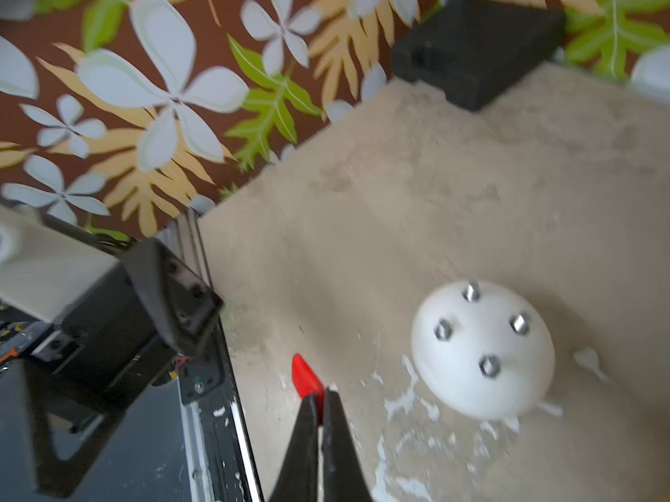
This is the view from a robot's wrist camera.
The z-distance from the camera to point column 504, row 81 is 0.488 m.
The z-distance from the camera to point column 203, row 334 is 0.159 m.
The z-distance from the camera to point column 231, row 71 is 0.513 m.
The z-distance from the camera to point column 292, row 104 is 0.614 m.
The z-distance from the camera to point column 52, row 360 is 0.158 m.
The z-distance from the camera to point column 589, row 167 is 0.402 m.
